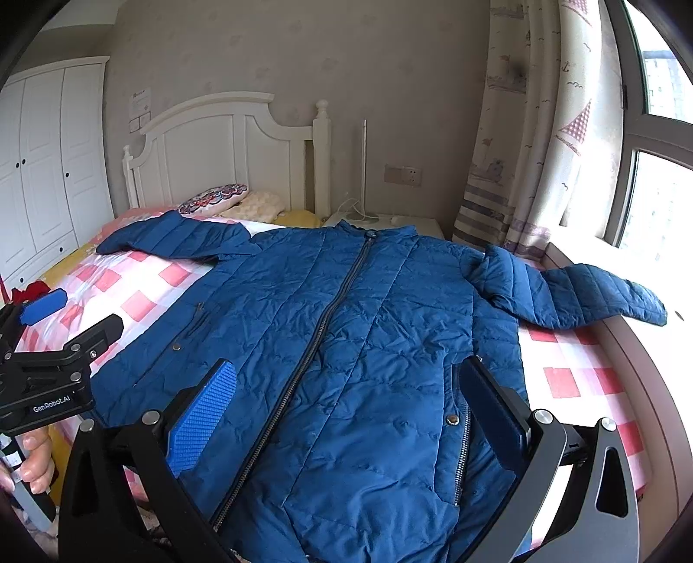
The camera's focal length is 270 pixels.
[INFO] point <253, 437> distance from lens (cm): 21
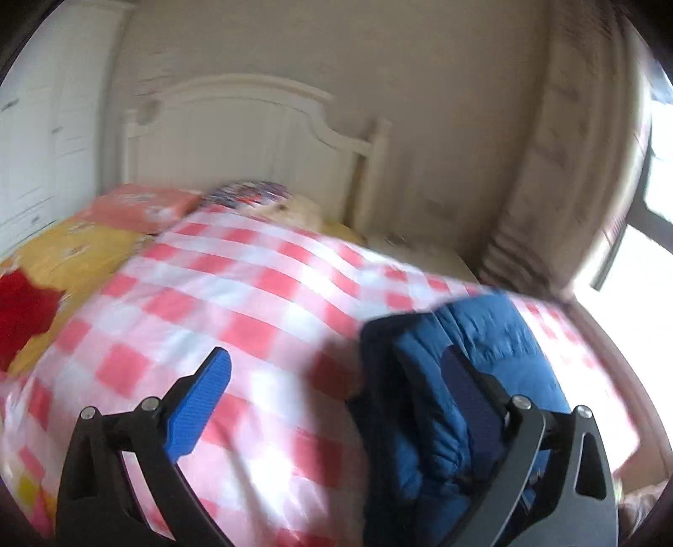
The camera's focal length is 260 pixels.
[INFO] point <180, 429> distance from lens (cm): 6
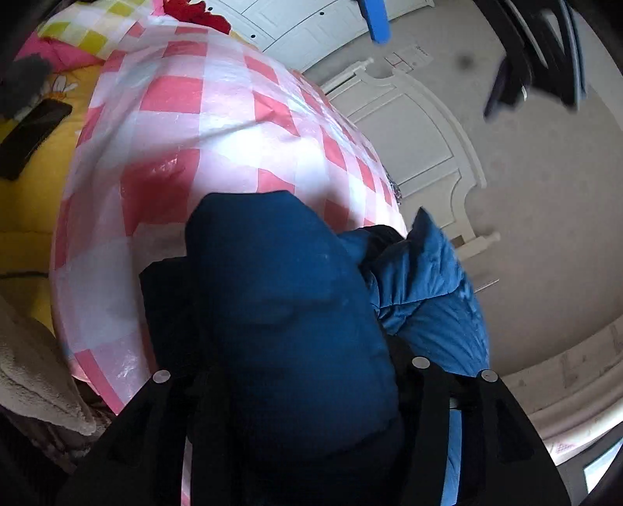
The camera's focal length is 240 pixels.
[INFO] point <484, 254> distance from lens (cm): 103
